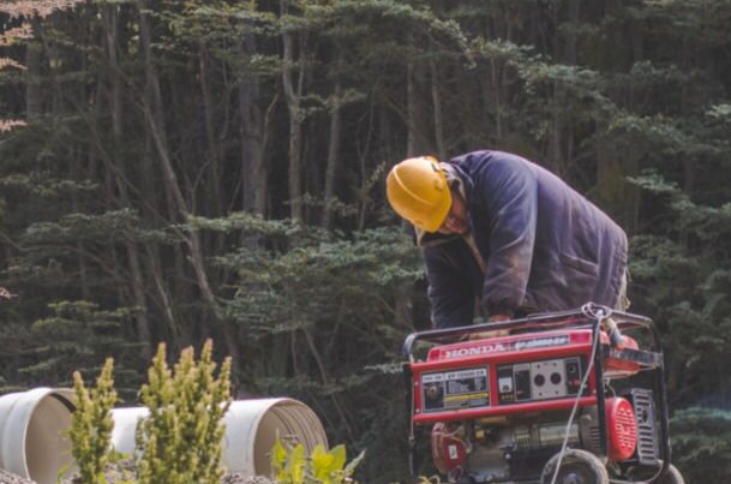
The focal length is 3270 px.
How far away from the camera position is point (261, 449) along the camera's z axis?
53.5ft

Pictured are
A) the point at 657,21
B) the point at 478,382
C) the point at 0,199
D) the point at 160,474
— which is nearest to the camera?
the point at 160,474

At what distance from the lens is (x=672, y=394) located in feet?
120

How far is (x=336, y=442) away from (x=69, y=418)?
24.6 meters

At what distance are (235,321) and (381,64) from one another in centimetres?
393

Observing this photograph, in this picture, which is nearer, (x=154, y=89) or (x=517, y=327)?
(x=517, y=327)

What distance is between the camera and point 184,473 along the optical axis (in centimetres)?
692

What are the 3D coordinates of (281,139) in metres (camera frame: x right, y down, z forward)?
(-1.19, -1.45, 46.33)

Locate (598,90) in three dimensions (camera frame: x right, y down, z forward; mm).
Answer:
(2598, -1688, 36464)

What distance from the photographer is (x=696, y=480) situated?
32991 mm

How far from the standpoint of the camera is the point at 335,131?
43.4 m

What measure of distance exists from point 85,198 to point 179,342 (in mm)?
3283

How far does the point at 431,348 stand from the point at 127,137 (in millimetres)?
33844

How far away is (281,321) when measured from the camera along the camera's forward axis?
126 ft

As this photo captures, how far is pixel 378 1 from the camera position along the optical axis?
123 feet

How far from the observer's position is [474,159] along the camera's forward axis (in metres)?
15.3

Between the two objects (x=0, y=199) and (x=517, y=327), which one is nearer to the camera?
(x=517, y=327)

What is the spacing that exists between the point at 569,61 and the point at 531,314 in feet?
78.4

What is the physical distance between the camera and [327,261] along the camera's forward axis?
37217mm

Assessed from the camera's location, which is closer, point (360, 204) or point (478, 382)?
point (478, 382)

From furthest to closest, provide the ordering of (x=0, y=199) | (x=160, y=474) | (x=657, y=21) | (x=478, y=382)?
(x=0, y=199), (x=657, y=21), (x=478, y=382), (x=160, y=474)

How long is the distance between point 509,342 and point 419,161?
1.47 metres

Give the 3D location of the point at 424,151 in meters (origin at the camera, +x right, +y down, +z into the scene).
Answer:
(0.73, -1.12, 40.76)
